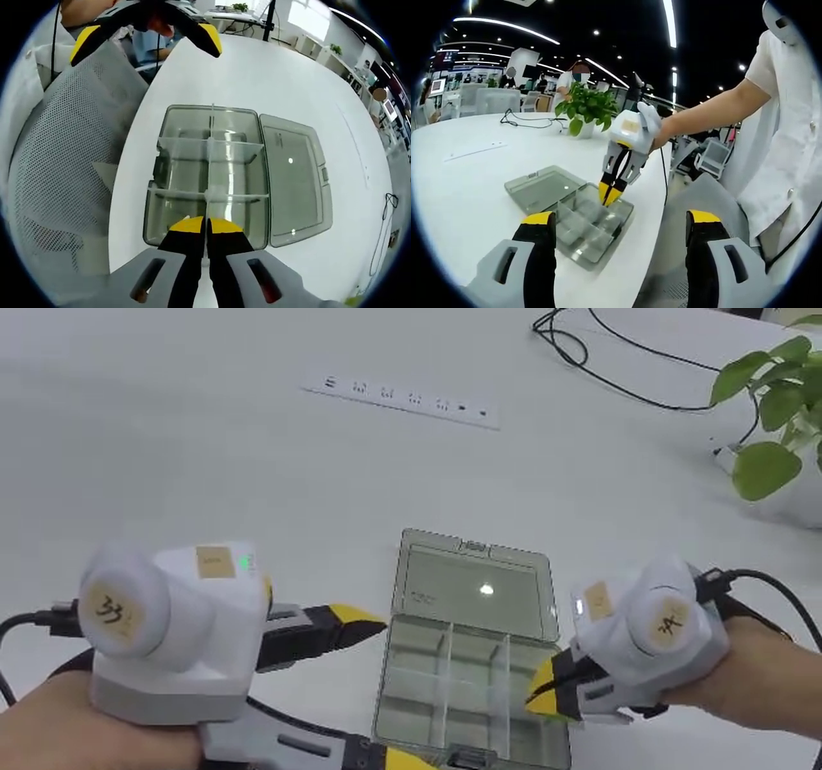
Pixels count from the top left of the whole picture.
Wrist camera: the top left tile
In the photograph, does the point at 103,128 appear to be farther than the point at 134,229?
Yes

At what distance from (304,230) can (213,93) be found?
26.7cm

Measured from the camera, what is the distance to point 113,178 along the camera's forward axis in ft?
0.598

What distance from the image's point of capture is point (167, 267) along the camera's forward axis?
0.045 meters

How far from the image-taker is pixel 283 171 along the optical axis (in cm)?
14.8

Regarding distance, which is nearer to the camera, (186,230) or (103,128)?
(186,230)

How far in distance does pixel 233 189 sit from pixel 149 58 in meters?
0.880

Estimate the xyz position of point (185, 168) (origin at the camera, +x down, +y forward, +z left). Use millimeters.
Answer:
(16, 176, 27)

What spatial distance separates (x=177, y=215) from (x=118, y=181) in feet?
0.325

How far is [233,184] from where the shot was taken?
0.550ft

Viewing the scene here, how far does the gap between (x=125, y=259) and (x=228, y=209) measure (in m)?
0.158

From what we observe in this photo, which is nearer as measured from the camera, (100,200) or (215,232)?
(215,232)

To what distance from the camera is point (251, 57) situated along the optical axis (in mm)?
336

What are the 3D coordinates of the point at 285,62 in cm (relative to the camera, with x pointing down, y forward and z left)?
(-35.2, 34.9, -29.6)

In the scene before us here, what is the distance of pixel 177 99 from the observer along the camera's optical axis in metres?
0.232

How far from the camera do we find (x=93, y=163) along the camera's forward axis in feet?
0.516

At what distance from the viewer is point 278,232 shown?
115 mm
